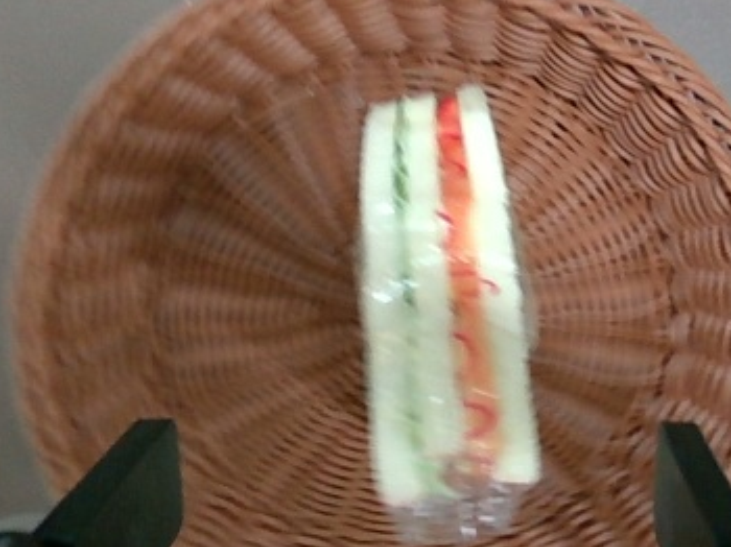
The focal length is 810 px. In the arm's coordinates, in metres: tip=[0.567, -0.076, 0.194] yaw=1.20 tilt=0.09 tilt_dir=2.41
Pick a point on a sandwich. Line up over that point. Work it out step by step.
Sandwich: pixel (443, 301)
Going straight down, the gripper lands at: (434, 324)
Error right in the image ≈ 0.003 m
Error up in the image ≈ 0.006 m
Image right, in the arm's axes = (cos(yaw), sin(yaw)) = (cos(1.20), sin(1.20)) = (0.362, 0.932)
Image up, in the arm's axes = (-sin(yaw), cos(yaw)) = (-0.932, 0.362)
Move = error right × image right + error up × image up = 0.003 × (0.362, 0.932) + 0.006 × (-0.932, 0.362) = (-0.005, 0.005) m
New position = tip + move = (0.567, -0.076) + (-0.005, 0.005) = (0.562, -0.071) m
Distance to move = √((-0.005)² + 0.005²) = 0.007 m
Lined up before the move (within 0.02 m)? 0.007 < 0.02, so yes
